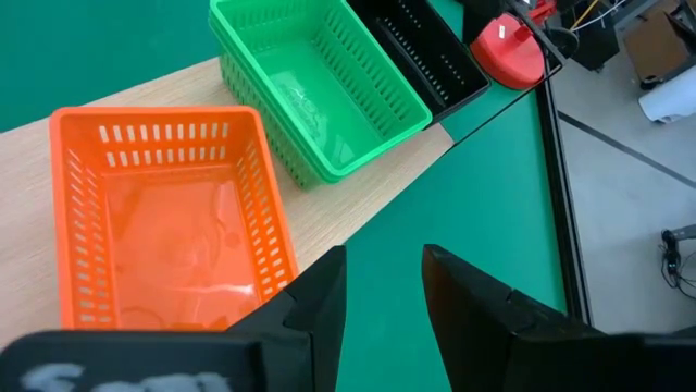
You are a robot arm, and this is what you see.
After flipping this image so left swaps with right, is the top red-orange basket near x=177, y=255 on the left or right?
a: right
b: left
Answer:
a: right
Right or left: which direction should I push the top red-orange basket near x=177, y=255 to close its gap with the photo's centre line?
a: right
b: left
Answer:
a: right
